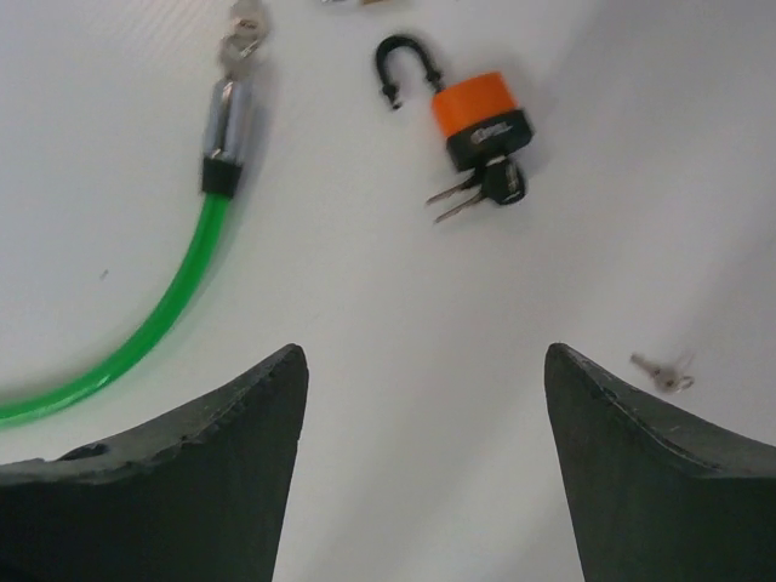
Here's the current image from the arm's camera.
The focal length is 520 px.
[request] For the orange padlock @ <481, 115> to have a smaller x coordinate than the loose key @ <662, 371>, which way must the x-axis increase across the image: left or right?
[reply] right
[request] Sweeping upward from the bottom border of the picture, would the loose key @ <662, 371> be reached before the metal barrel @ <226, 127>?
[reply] yes
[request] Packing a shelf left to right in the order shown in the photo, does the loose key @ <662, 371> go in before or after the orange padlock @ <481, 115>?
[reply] after
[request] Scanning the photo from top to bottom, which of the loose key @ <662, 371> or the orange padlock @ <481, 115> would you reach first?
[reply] the orange padlock
